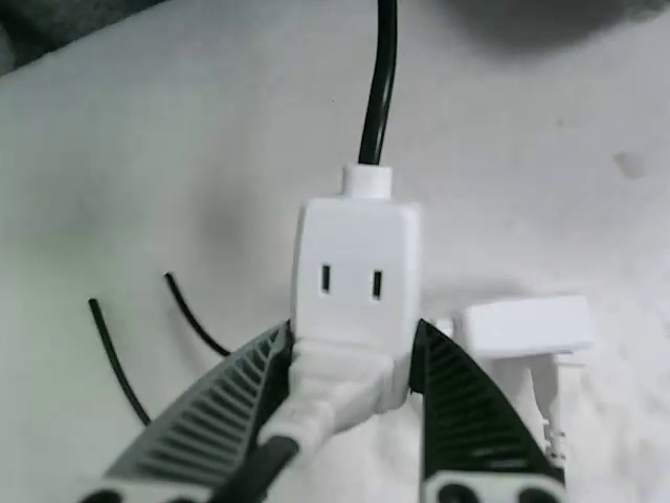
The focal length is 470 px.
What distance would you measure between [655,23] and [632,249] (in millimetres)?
94

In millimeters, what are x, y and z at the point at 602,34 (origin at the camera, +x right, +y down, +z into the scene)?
(114, -88, 196)

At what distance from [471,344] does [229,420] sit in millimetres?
107

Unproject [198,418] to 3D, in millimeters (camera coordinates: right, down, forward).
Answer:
(-25, 33, 93)

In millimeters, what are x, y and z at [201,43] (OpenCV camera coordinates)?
(-58, -96, 224)

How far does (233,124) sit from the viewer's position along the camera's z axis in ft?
0.716

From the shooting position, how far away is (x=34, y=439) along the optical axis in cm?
21.4

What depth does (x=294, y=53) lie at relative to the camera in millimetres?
218

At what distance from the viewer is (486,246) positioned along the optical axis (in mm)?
198

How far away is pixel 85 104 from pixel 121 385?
0.133 metres

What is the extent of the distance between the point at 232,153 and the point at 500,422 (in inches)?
6.51

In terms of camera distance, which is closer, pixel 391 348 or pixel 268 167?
pixel 391 348

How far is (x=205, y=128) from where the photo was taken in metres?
0.220

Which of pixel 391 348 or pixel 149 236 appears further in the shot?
pixel 149 236

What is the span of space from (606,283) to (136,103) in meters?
0.220

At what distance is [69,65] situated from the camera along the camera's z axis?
23.2 centimetres

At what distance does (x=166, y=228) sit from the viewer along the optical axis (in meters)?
0.216

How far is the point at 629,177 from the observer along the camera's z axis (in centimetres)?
19.1

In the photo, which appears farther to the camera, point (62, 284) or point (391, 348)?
point (62, 284)

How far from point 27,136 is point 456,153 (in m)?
0.203

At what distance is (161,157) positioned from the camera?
221 millimetres
